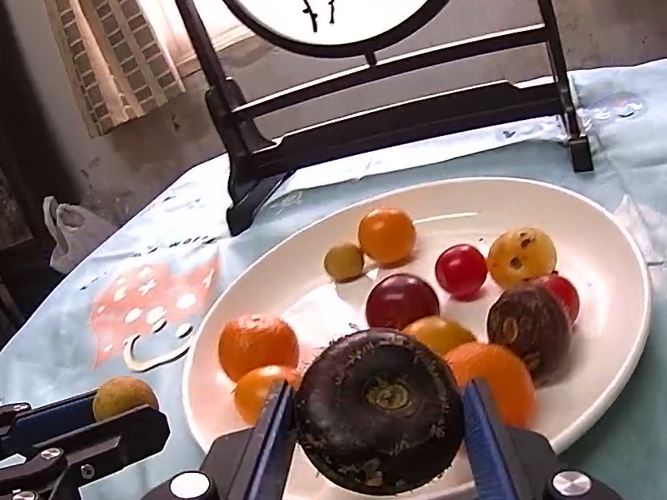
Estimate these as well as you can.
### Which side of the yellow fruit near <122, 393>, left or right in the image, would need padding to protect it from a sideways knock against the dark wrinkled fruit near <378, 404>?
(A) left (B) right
B

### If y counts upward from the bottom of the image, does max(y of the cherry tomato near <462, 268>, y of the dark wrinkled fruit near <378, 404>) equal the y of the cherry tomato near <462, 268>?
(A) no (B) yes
B

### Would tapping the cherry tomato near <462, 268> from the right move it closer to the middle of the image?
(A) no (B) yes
B

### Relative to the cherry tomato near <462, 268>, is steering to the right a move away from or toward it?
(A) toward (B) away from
A

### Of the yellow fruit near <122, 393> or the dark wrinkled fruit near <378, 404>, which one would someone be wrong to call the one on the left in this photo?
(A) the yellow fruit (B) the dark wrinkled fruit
B

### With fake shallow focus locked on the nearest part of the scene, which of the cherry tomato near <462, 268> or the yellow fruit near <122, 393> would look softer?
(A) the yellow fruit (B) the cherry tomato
B

